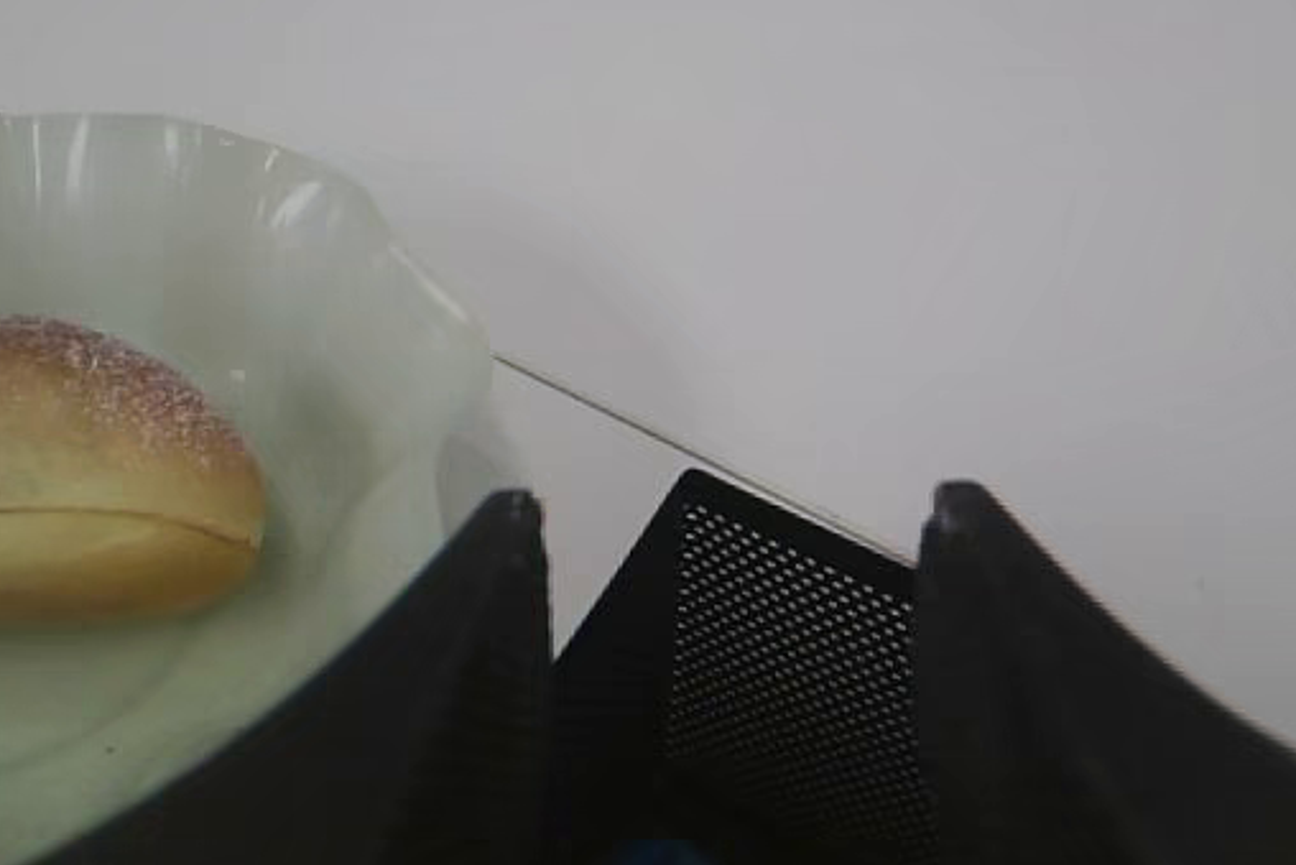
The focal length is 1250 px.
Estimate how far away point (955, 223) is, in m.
0.411
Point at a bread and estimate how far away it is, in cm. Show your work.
Position in the image: (90, 493)
Edges: (91, 332), (91, 621)
Size in pixels = 621 - 332 = 289 px
Physical size ≈ 5.9 cm
Depth = focal length × physical size / size in pixels = 1250 × 5.9 / 289 = 25.5 cm
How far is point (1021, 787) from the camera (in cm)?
8.7
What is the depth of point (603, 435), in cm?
34.0
